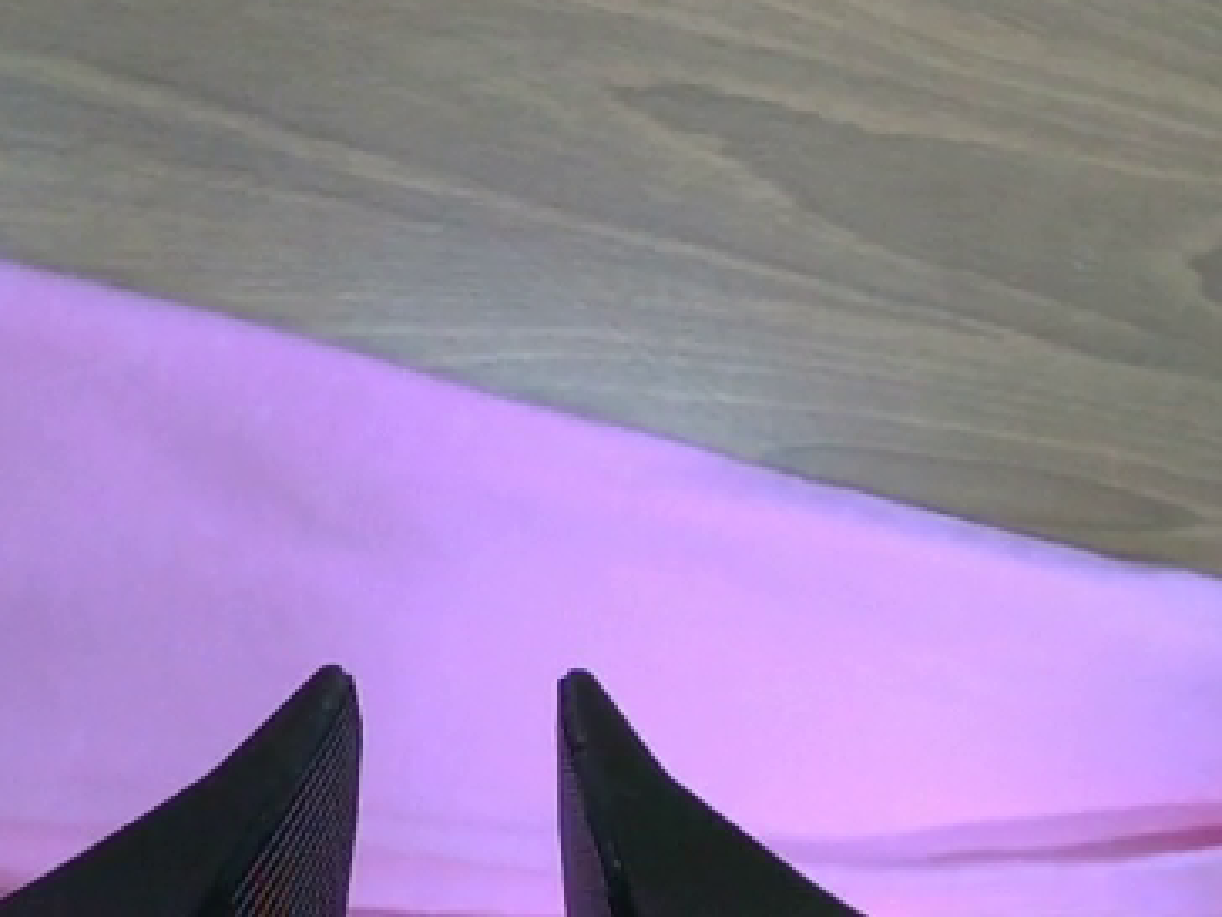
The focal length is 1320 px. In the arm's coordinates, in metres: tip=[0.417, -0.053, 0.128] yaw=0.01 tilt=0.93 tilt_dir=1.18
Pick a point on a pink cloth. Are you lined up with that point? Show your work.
Pink cloth: at (88, 515)
Spot straight below the gripper: (209, 609)
Gap right in the picture ~ -0.021 m
Gap up in the picture ~ 0.017 m
Picture right, in the arm's axes = (cos(yaw), sin(yaw)) = (cos(0.01), sin(0.01)) = (1.000, 0.010)
Picture up, in the arm's axes = (-sin(yaw), cos(yaw)) = (-0.010, 1.000)
Move = gap right * picture right + gap up * picture up = -0.021 * (1.000, 0.010) + 0.017 * (-0.010, 1.000) = (-0.021, 0.017) m
Target = tip + move = (0.417, -0.053) + (-0.021, 0.017) = (0.396, -0.036) m
Distance to move = sqrt((-0.021)**2 + 0.017**2) = 0.027 m
Lined up (within 0.02 m)? 0.027 >= 0.02, so no
